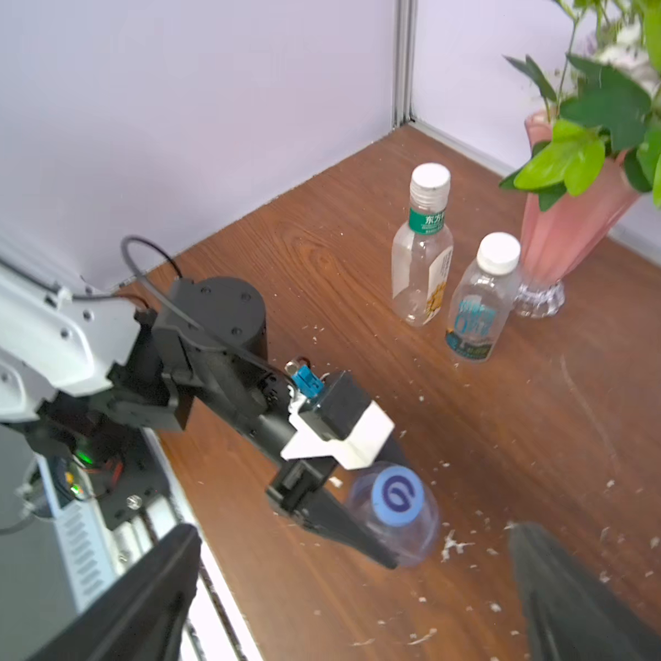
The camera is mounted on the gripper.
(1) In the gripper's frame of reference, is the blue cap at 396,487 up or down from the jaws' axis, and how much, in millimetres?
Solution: You'd move 101 millimetres down.
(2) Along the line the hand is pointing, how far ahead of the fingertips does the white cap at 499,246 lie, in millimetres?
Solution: The white cap at 499,246: 321 millimetres.
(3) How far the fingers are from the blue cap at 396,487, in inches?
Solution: That's about 6.0 inches.
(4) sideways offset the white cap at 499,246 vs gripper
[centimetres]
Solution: 16.3 centimetres right, more or less.
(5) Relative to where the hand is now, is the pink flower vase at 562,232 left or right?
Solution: Right for the pink flower vase at 562,232.
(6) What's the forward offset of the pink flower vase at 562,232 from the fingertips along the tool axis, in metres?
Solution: Something like 0.344 metres.
